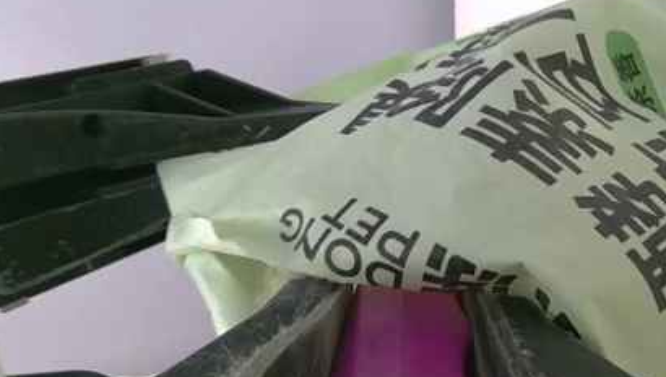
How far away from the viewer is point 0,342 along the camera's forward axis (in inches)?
31.83

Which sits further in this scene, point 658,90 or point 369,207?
point 658,90

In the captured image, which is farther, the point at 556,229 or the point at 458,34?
the point at 458,34

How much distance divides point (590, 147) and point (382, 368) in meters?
0.065

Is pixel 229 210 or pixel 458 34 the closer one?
pixel 229 210

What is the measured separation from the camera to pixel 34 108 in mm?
255

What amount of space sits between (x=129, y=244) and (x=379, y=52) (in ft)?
1.672

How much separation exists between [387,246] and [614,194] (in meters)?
0.045

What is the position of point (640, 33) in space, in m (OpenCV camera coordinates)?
(0.072, -0.036, 0.155)

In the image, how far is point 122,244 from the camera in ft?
0.861

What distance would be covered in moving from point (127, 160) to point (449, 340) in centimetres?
16.3

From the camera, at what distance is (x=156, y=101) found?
272mm

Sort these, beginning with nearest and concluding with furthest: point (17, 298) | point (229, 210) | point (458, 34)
point (229, 210)
point (17, 298)
point (458, 34)

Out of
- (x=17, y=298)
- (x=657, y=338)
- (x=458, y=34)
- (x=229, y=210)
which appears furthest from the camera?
(x=458, y=34)

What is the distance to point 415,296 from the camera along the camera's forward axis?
11.6 centimetres

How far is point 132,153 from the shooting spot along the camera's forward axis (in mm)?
239

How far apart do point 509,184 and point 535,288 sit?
0.020m

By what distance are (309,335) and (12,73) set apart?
0.685m

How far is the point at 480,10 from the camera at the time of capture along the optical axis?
60.2cm

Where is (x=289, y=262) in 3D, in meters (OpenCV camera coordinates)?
(-0.007, 0.013, 0.125)

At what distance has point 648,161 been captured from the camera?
133 millimetres

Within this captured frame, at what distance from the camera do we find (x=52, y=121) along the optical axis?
234 millimetres

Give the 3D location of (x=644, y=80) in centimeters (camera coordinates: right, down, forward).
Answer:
(7.2, -2.5, 15.4)
